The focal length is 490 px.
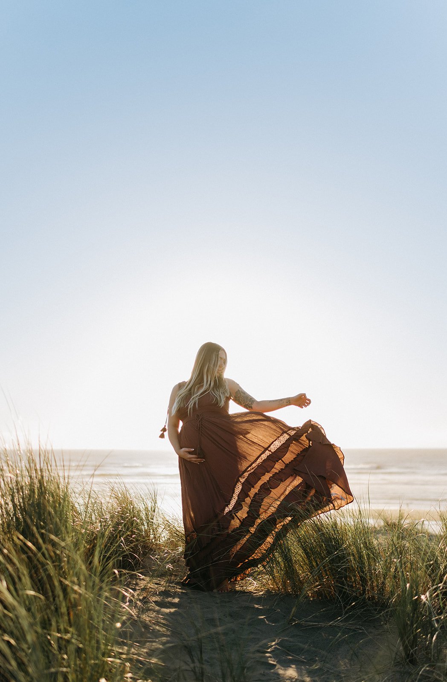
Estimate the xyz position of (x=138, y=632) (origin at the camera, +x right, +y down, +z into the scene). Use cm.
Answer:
(-46, 159, 269)

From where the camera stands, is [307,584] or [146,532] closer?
[307,584]

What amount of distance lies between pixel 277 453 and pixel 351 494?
0.68 meters

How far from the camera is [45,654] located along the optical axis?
6.45ft

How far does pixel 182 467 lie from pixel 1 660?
252 centimetres

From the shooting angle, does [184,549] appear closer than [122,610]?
No

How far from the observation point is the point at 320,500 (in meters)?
3.77

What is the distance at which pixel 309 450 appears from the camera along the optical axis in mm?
3963

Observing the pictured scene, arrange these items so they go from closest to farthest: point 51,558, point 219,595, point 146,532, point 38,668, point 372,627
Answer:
point 38,668
point 51,558
point 372,627
point 219,595
point 146,532

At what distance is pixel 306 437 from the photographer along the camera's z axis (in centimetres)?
405

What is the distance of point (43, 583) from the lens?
234 centimetres

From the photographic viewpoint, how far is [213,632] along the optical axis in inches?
111

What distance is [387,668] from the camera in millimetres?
2492

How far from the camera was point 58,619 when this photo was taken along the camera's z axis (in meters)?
2.04

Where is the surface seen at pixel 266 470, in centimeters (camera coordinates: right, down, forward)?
(35, 106, 405)

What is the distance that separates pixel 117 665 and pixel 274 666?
0.99 m

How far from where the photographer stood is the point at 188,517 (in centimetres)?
418

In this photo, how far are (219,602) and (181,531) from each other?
5.37ft

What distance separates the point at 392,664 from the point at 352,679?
254 mm

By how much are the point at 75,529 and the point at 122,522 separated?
4.81 feet

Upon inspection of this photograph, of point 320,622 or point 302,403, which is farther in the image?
point 302,403

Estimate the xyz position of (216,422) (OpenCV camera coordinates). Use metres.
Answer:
(-0.06, 0.70, 4.24)

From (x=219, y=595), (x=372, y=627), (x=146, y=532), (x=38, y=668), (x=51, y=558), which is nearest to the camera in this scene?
(x=38, y=668)
